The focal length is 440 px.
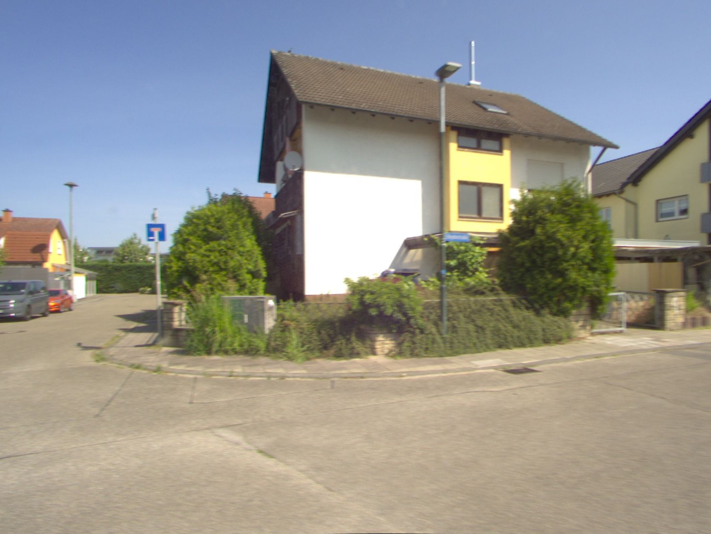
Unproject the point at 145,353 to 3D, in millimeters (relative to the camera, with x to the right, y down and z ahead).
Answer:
(-4457, 1786, 9588)

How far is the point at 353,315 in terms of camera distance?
27.8 feet

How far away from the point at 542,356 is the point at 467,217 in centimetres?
871

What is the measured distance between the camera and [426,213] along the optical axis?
53.2 ft

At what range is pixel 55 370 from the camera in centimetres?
801

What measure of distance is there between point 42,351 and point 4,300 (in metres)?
13.1

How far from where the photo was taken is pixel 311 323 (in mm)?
8708

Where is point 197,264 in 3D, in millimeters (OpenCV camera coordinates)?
(-4782, -56, 13655)

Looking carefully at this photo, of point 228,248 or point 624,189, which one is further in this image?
point 624,189

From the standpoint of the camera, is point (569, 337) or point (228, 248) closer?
point (569, 337)

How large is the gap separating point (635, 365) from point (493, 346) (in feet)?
7.95

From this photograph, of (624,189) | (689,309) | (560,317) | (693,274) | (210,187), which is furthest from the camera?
(624,189)

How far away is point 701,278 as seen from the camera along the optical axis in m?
17.3

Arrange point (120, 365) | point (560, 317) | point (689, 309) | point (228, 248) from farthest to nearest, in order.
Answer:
1. point (228, 248)
2. point (689, 309)
3. point (560, 317)
4. point (120, 365)

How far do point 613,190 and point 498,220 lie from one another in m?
17.3

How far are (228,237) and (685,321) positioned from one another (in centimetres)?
1325

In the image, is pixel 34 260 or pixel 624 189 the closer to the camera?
pixel 624 189

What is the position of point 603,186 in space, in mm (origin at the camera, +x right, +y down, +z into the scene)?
(17915, -5569, 30555)

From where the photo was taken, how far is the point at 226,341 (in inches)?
353

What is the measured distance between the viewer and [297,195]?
15281mm

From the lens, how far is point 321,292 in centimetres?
1494

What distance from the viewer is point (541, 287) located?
904 centimetres

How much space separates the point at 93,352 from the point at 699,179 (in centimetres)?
3087
